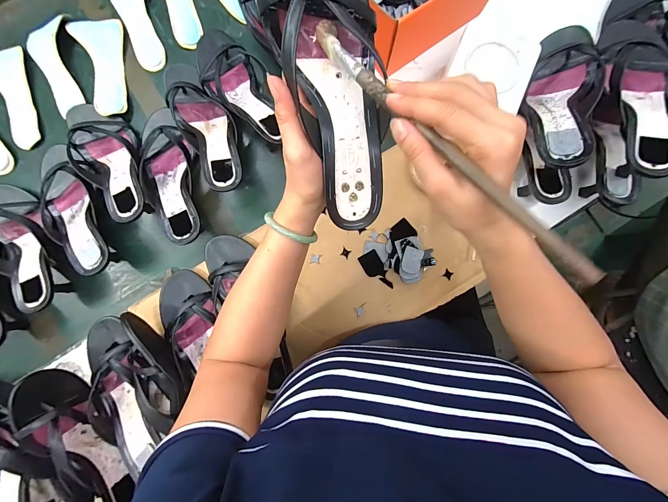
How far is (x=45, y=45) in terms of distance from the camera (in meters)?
0.51

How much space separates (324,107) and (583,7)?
1.779 ft

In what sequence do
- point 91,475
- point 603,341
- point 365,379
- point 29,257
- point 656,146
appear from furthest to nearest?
point 29,257 > point 91,475 > point 656,146 > point 603,341 > point 365,379

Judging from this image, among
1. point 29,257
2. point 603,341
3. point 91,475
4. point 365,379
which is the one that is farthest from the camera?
point 29,257

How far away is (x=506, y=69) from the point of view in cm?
36.4

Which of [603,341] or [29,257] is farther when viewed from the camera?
[29,257]

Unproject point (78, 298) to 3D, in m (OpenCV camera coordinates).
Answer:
(-0.421, 0.078, 0.493)

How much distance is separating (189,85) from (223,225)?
0.742 feet

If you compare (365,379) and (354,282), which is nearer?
(365,379)

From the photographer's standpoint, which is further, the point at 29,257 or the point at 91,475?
the point at 29,257

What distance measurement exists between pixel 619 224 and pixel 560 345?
3.514ft

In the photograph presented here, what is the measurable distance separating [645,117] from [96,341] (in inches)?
31.74

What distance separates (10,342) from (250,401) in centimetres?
49.8

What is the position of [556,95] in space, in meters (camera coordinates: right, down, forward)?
(0.310, -0.216, 0.417)

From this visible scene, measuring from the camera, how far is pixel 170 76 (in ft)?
1.62

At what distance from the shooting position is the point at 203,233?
1.632ft

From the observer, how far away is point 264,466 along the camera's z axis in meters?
0.19

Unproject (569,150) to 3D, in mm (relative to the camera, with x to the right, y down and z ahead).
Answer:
(275, -118, 350)

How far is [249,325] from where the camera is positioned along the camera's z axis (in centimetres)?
31.3

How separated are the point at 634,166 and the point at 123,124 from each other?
73.3cm

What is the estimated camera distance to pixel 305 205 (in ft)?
0.94

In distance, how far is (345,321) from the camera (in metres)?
0.46

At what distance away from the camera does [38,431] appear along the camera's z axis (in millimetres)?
358
